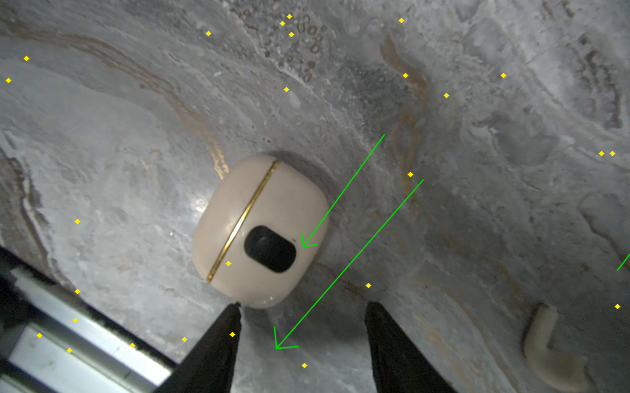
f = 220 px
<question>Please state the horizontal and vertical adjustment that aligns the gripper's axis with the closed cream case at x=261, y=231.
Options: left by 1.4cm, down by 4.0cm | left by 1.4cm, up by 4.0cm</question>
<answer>left by 1.4cm, up by 4.0cm</answer>
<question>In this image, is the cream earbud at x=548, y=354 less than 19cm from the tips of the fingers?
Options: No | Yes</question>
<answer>Yes</answer>
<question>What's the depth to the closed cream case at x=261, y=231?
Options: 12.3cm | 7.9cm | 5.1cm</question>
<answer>7.9cm</answer>
